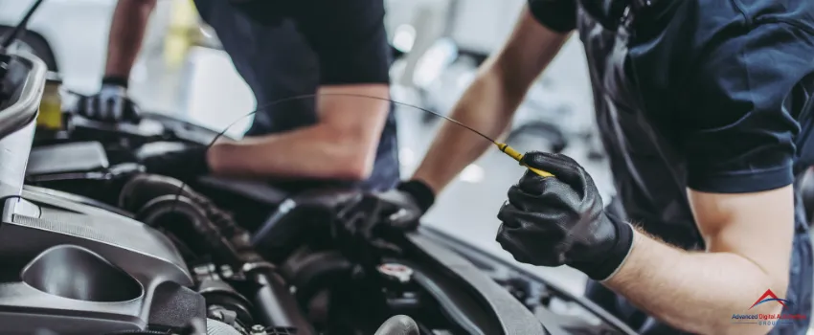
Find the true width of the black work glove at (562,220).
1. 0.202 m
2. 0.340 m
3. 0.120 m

3

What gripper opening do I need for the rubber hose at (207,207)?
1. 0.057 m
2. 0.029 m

1

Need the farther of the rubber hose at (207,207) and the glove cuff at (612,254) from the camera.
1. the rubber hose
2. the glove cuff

1

